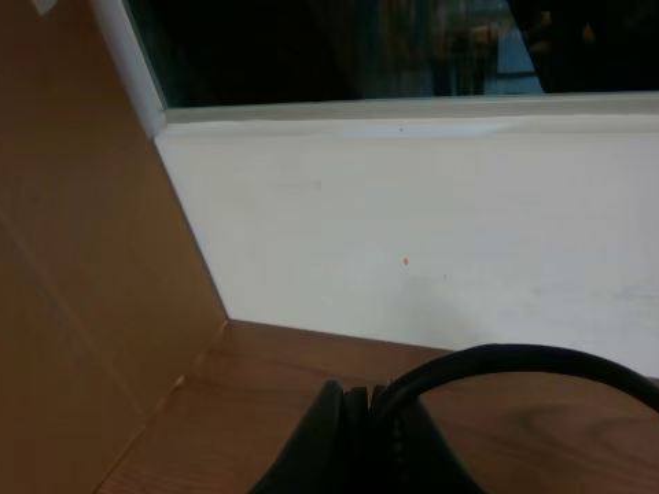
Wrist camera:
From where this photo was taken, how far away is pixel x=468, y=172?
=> 20.0 inches.
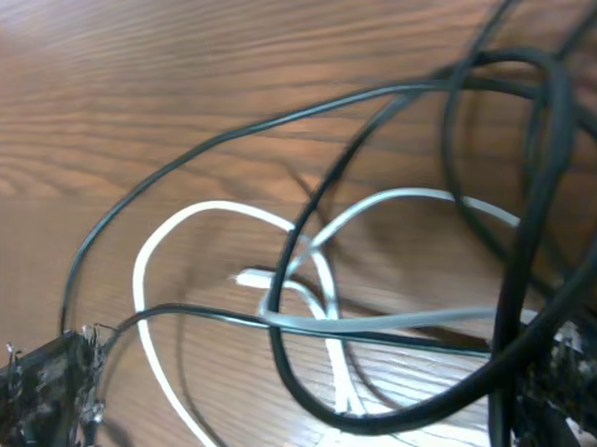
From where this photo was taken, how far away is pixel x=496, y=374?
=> 3.6 inches.
